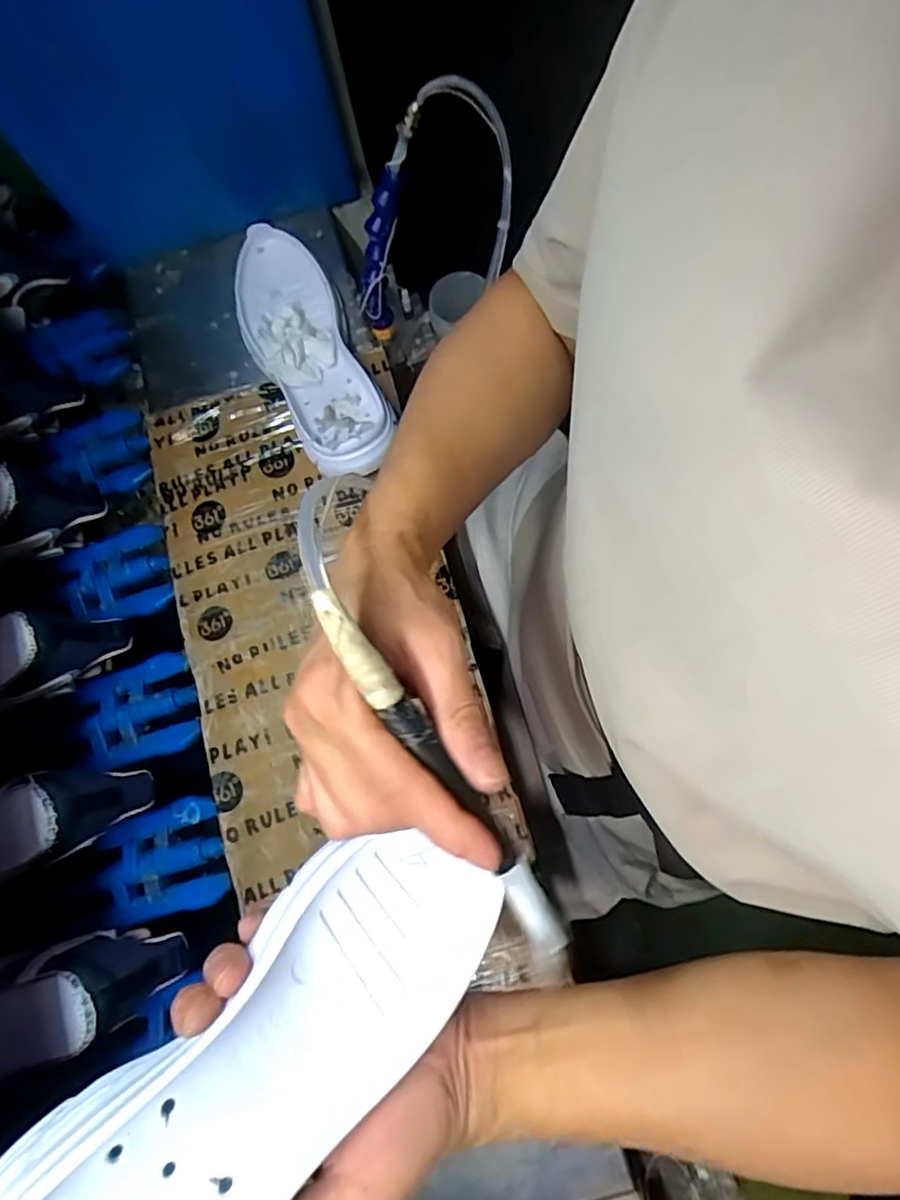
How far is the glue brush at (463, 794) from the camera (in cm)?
23.2
